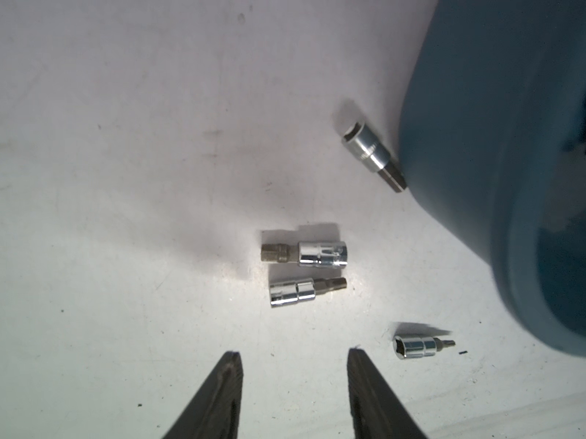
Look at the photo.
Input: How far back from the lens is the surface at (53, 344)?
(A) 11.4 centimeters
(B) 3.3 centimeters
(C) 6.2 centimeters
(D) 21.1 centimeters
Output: A
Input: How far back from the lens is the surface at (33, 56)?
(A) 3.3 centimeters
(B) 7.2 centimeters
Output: B
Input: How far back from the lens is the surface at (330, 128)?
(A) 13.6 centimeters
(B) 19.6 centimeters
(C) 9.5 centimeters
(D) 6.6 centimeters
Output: C
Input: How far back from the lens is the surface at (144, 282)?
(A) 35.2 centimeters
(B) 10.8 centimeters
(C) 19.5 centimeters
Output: B
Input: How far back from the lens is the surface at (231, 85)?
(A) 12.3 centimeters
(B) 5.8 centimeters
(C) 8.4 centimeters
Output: C
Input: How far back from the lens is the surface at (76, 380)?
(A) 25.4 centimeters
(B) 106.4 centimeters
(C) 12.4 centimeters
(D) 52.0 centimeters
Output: C
